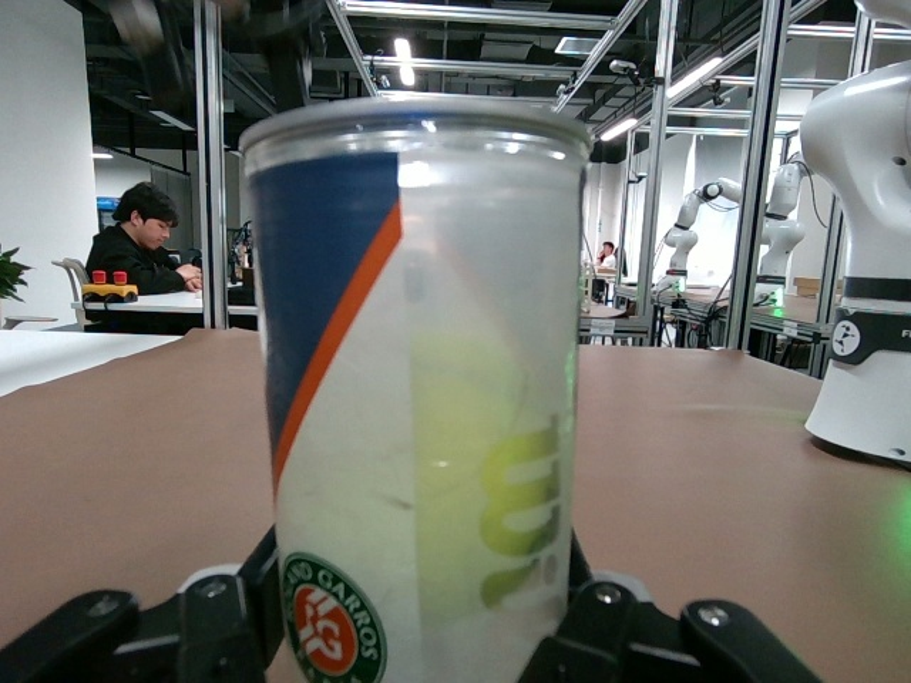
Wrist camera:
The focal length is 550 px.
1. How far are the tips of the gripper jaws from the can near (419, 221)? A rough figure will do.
about 11 cm
